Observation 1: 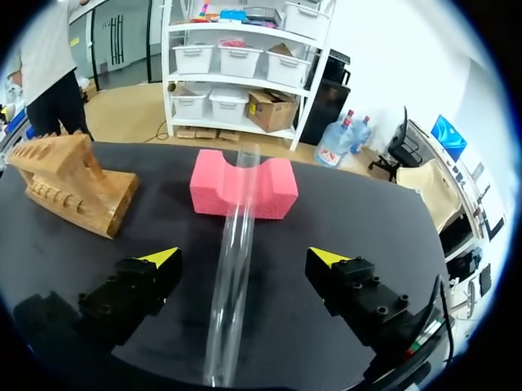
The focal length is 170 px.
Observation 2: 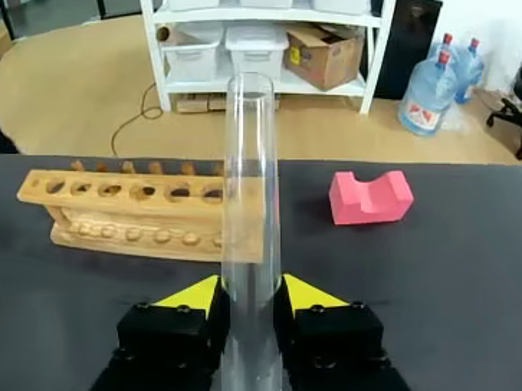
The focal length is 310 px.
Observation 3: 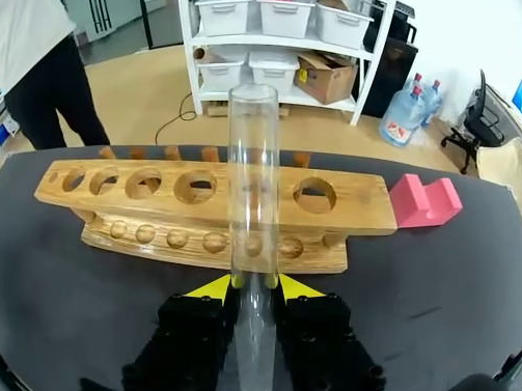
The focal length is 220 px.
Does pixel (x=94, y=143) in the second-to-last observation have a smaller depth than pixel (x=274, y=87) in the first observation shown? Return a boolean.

False

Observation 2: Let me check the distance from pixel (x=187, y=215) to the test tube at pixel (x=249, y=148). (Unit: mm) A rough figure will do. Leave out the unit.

117

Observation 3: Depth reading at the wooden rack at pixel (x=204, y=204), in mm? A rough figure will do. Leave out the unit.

98

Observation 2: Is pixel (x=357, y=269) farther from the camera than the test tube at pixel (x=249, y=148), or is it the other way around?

pixel (x=357, y=269)

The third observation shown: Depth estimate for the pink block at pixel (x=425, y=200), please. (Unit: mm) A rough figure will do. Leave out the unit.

165

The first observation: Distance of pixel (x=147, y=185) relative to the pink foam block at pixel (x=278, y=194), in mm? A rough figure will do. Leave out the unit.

130

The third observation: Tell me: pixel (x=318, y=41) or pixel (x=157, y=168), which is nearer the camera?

pixel (x=157, y=168)

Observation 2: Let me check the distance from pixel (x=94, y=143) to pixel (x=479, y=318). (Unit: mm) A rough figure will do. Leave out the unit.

1742

